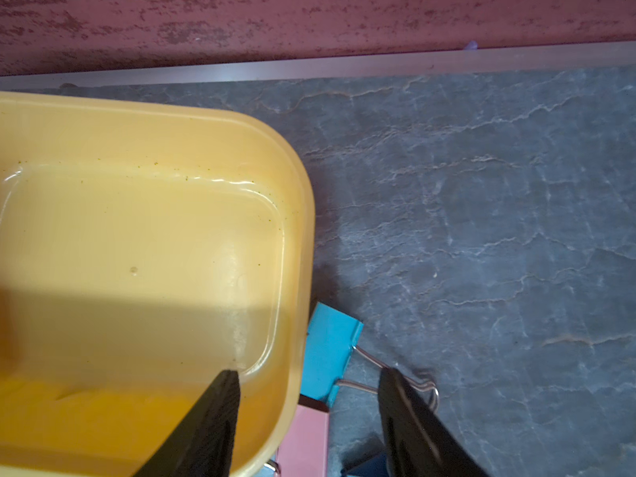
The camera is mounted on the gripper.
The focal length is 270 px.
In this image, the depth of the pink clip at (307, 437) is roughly 16.2 centimeters.
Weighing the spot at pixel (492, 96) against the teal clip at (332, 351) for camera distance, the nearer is the teal clip at (332, 351).
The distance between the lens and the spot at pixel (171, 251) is 18.6 centimeters.
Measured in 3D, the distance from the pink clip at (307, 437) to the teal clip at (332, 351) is 4.8 centimeters.
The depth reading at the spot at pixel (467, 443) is 18.2 centimeters.
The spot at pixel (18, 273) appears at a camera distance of 18.0 centimeters.
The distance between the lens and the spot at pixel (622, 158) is 20.7 centimeters.
